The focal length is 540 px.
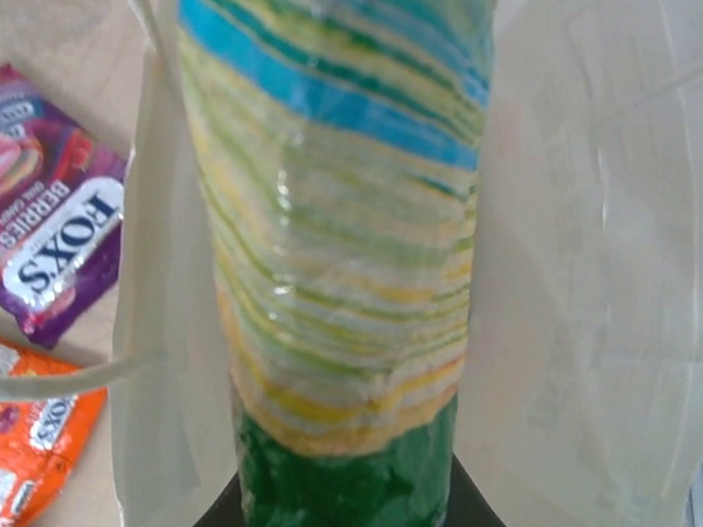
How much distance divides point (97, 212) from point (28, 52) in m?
0.141

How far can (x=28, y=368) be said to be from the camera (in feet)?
1.133

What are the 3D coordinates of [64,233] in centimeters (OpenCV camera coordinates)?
(-18.7, -2.0, 34.7)

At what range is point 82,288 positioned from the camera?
14.01 inches

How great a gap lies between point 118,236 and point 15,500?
17.9 cm

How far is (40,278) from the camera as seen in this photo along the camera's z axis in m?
0.342

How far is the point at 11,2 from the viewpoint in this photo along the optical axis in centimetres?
38.6

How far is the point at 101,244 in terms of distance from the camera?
0.355 metres

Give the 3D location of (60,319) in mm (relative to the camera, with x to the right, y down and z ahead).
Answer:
(-194, 37, 356)

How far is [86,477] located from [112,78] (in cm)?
28.0

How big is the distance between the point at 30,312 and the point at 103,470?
0.381 ft

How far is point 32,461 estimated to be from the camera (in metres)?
0.341

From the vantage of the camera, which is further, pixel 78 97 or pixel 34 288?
pixel 78 97

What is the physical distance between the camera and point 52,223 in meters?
0.346

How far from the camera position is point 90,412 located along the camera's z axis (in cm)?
35.3

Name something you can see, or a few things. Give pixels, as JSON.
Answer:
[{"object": "white cord handle", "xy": [34, 382]}, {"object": "glossy green-and-yellow striped packet", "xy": [335, 268]}]
